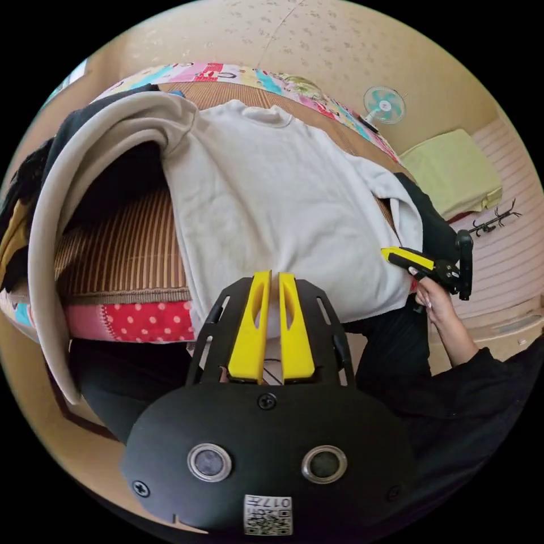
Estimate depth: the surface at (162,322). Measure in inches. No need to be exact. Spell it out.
six inches
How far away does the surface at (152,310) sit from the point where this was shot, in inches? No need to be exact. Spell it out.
six inches
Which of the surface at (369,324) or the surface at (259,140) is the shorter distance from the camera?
the surface at (259,140)
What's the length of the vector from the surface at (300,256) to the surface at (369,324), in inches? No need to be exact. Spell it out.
seventeen inches
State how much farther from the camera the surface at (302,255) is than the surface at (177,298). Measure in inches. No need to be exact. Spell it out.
three inches
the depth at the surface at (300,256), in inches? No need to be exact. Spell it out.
nine inches
